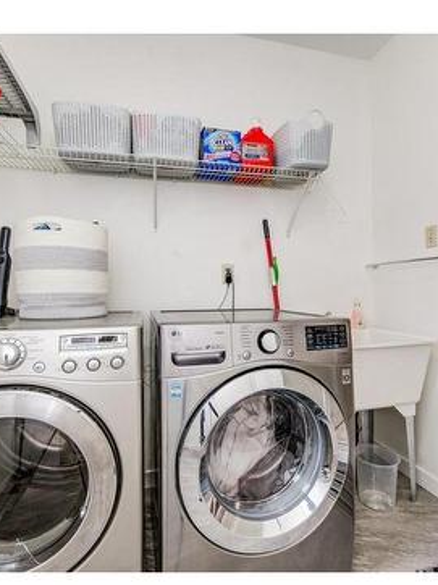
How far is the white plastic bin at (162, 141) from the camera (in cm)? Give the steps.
Edges: (132, 145), (199, 145)
Actual size ≈ 29.4 cm
Size in pixels = 199 - 132 = 67 px
Focal length ≈ 350 px
Depth = focal length * actual size / size in pixels = 350 * 29.4 / 67 = 153.6 cm
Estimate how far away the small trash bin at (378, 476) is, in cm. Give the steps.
Edges: (377, 443), (377, 510)
Actual size ≈ 31.5 cm
Size in pixels = 510 - 443 = 67 px
Depth = focal length * actual size / size in pixels = 350 * 31.5 / 67 = 164.6 cm
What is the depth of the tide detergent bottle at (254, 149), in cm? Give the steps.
Edges: (257, 122), (253, 183)
Actual size ≈ 29.1 cm
Size in pixels = sqrt((257 - 253)^2 + (183 - 122)^2) = 61 px
Depth = focal length * actual size / size in pixels = 350 * 29.1 / 61 = 167.0 cm
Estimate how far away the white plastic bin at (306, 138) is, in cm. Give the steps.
Edges: (313, 111), (312, 171)
Actual size ≈ 28.5 cm
Size in pixels = sqrt((313 - 312)^2 + (171 - 111)^2) = 60 px
Depth = focal length * actual size / size in pixels = 350 * 28.5 / 60 = 166.2 cm
